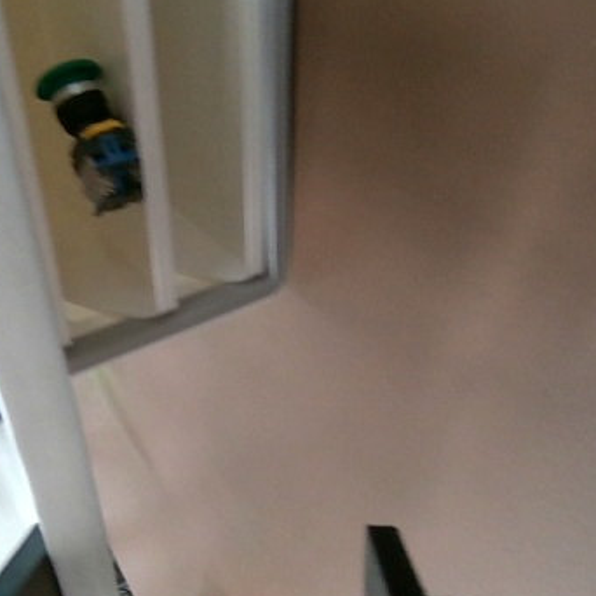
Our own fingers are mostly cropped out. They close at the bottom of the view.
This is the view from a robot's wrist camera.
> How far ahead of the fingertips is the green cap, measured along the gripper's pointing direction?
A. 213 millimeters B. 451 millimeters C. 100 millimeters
A
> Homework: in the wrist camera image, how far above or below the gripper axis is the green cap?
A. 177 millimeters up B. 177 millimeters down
A
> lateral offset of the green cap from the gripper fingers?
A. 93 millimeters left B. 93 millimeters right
A
